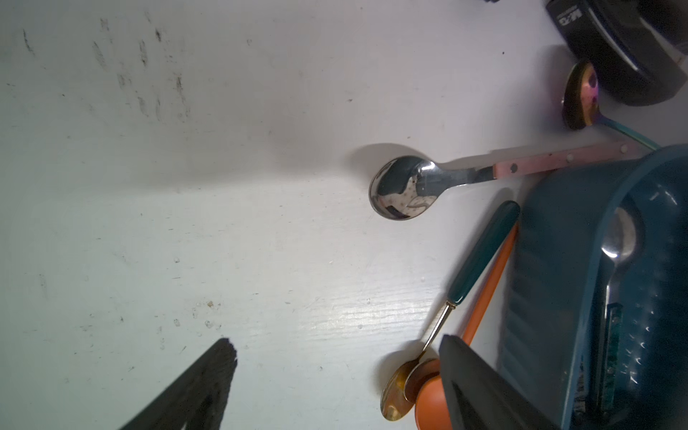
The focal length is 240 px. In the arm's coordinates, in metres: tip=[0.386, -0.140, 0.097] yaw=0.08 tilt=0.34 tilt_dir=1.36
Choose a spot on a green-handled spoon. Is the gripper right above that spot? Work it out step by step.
Green-handled spoon: at (395, 406)
Spot straight below the gripper: (329, 267)
Error right in the image ≈ 0.052 m
Error up in the image ≈ -0.112 m
Image right, in the arm's axes = (cos(yaw), sin(yaw)) = (cos(0.08), sin(0.08)) = (0.997, 0.080)
Image up, in the arm's axes = (-sin(yaw), cos(yaw)) = (-0.080, 0.997)
Move = error right * image right + error up * image up = 0.052 * (0.997, 0.080) + (-0.112) * (-0.080, 0.997) = (0.061, -0.108) m
Goal = tip + move = (0.386, -0.140) + (0.061, -0.108) = (0.447, -0.248) m
Distance to move = sqrt(0.061^2 + (-0.108)^2) = 0.124 m
Lined up (within 0.02 m)? 0.124 >= 0.02, so no
